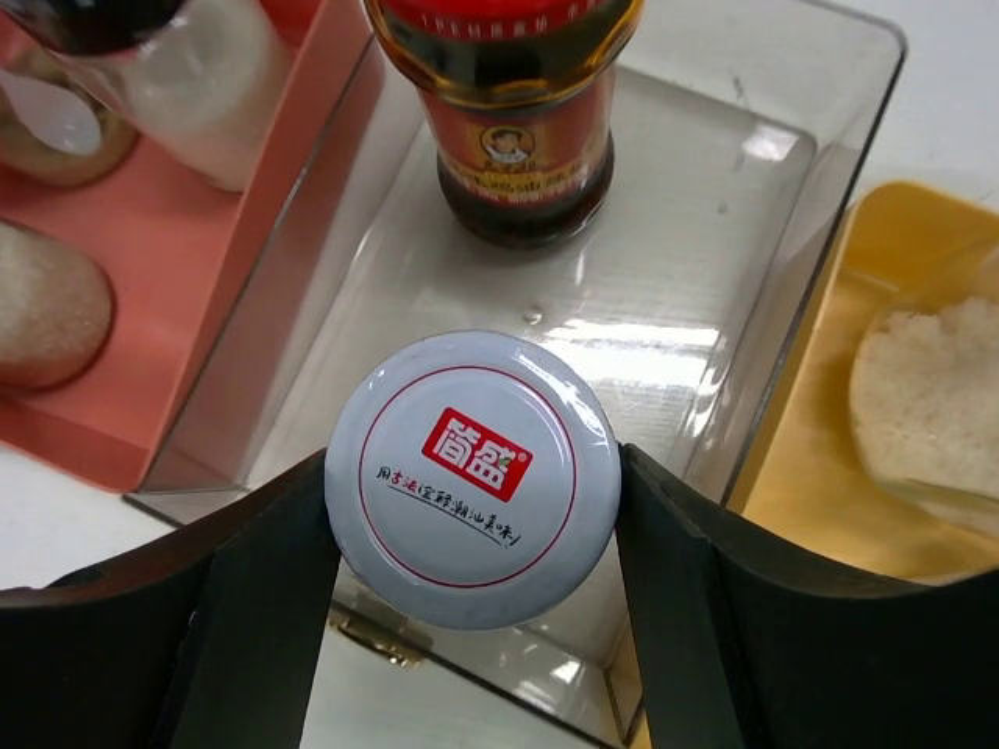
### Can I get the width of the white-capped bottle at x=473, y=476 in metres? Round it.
0.06 m

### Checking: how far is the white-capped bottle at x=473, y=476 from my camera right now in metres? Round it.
0.12 m

